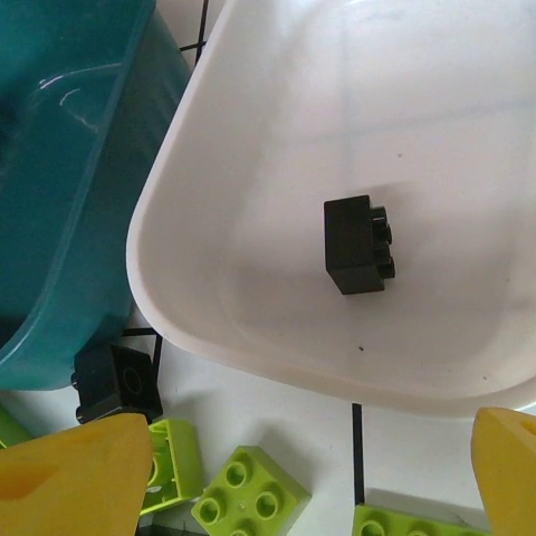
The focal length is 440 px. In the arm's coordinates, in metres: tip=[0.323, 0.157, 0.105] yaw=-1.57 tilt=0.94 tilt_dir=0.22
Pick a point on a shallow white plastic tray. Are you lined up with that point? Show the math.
Shallow white plastic tray: pixel (523, 168)
Going straight down, the gripper lands at: (375, 455)
Gap right in the image ≈ 0.078 m
Gap up in the image ≈ 0.117 m
Image right, in the arm's axes = (cos(yaw), sin(yaw)) = (cos(-1.57), sin(-1.57)) = (0.001, -1.000)
Image up, in the arm's axes = (-sin(yaw), cos(yaw)) = (1.000, 0.001)
Move = gap right × image right + gap up × image up = 0.078 × (0.001, -1.000) + 0.117 × (1.000, 0.001) = (0.117, -0.078) m
Goal = tip + move = (0.323, 0.157) + (0.117, -0.078) = (0.440, 0.079) m
Distance to move = √(0.117² + (-0.078)²) = 0.141 m
Lined up (within 0.02 m)? 0.141 ≥ 0.02, so no
